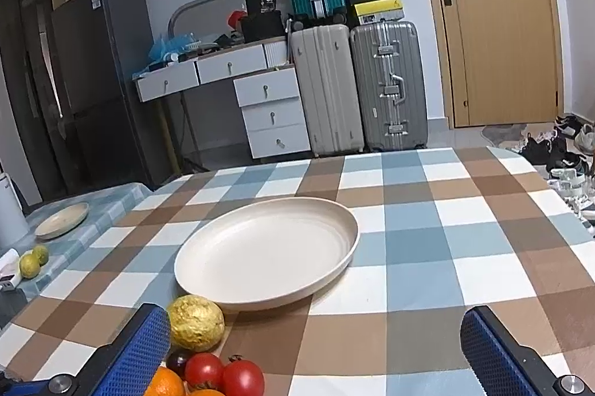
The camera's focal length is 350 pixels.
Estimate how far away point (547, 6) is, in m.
2.255
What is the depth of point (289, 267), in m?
0.370
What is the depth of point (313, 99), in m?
2.122
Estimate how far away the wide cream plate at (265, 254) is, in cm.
38.0
